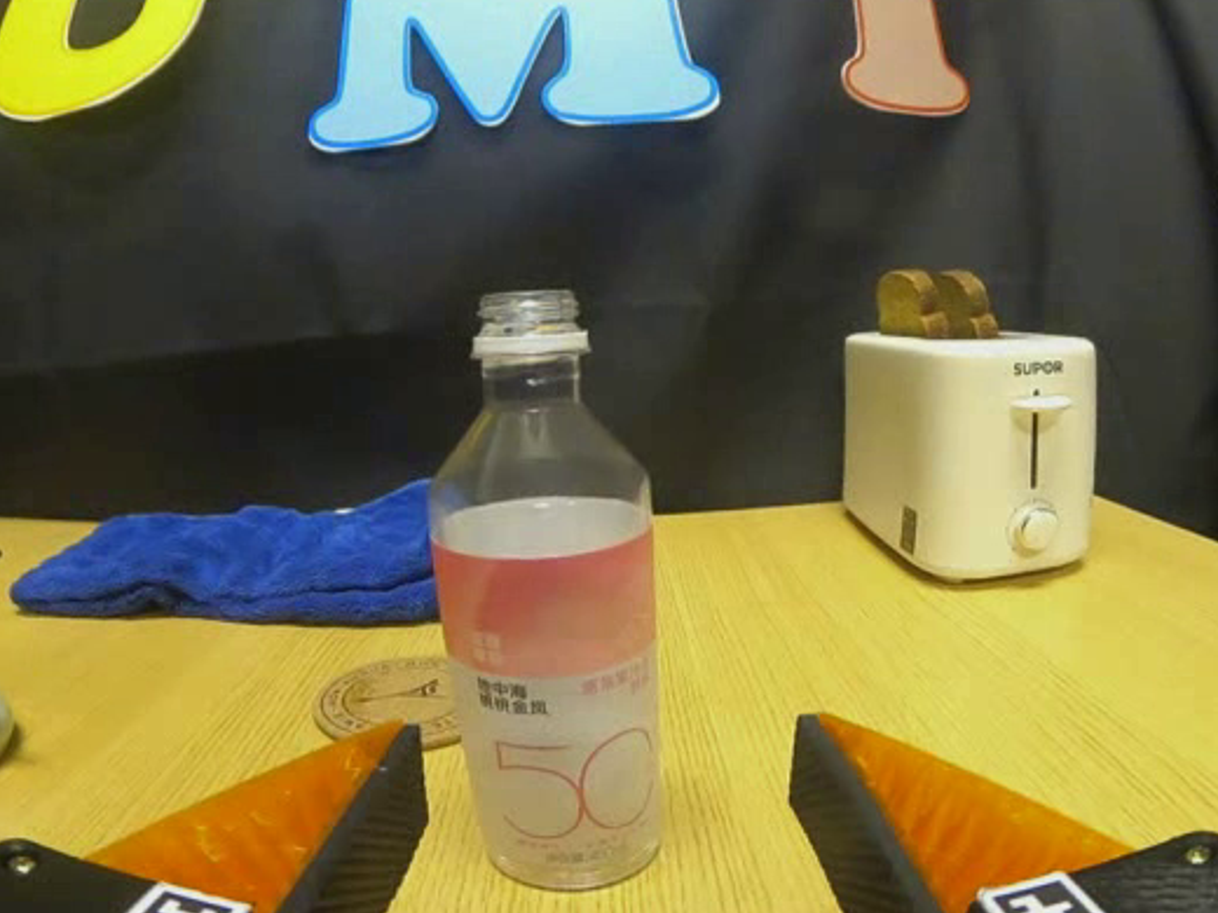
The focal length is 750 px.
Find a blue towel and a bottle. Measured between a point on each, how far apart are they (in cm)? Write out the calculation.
Blue towel: pixel (268, 563), depth ~ 43.5 cm
Bottle: pixel (537, 492), depth ~ 15.7 cm
Offset across the image ~ 21.5 cm
Depth offset = 43.5 - 15.7 = 27.8 cm
Straight-line distance = sqrt(offset across the image**2 + depth offset**2) = sqrt(21.5**2 + 27.8**2) = 35.1 cm
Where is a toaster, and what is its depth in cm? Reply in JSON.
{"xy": [963, 403], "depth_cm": 36.3}
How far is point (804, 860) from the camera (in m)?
0.183
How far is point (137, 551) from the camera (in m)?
0.439
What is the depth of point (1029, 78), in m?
0.539
